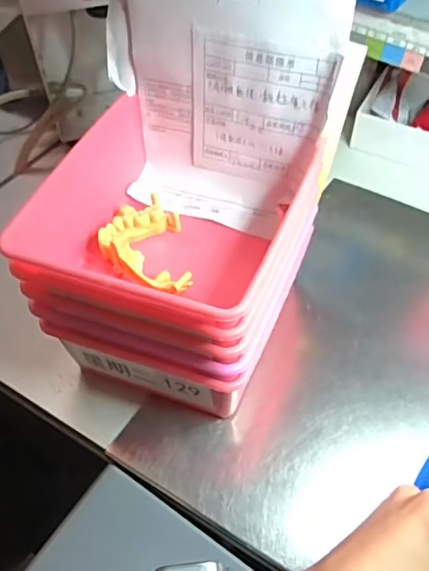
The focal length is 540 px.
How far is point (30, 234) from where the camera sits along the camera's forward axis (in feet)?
1.13

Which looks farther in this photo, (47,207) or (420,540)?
(47,207)

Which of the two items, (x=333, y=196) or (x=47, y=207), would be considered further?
(x=333, y=196)

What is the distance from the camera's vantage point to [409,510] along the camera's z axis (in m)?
0.27

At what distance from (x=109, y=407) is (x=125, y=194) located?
0.17m

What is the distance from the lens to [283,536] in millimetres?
338

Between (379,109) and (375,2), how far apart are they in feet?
0.51

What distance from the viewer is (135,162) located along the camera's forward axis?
44.2cm

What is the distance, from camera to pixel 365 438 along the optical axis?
0.38 m

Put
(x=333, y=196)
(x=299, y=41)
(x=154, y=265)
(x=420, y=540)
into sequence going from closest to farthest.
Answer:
(x=420, y=540) → (x=299, y=41) → (x=154, y=265) → (x=333, y=196)

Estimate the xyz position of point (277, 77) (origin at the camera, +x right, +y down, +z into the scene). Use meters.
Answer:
(0.042, -0.133, 0.371)

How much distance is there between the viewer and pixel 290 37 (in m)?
0.35

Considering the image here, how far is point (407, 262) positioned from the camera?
1.999 ft

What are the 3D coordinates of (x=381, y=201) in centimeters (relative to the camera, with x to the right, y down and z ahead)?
(18.8, -9.2, 61.4)

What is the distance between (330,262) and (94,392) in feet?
1.23

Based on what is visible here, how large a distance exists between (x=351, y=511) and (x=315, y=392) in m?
0.09

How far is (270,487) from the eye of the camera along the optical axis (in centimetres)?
36.1

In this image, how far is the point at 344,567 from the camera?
26.6 centimetres

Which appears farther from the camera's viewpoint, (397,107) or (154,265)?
(397,107)

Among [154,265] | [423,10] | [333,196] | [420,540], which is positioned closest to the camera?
[420,540]

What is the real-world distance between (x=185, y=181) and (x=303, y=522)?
0.27 m

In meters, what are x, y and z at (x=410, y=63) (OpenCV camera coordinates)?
(0.185, -0.205, 0.529)
